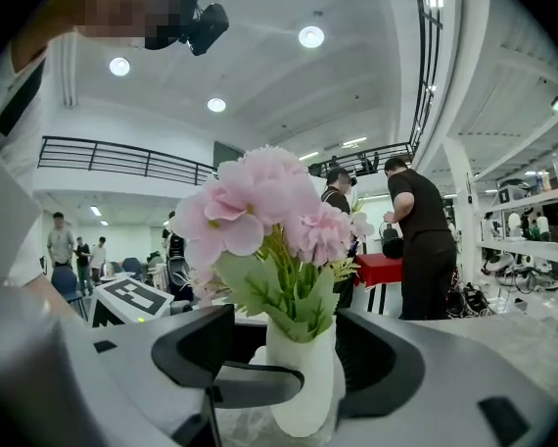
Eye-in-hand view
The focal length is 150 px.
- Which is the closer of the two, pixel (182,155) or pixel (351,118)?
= pixel (182,155)
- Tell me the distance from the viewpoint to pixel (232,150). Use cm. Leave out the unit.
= 588
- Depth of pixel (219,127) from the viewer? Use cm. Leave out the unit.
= 520
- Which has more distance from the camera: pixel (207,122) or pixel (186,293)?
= pixel (207,122)
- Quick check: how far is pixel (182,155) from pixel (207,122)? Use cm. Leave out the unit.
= 183
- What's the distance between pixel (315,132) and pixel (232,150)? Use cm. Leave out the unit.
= 384
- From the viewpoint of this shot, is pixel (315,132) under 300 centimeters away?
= no
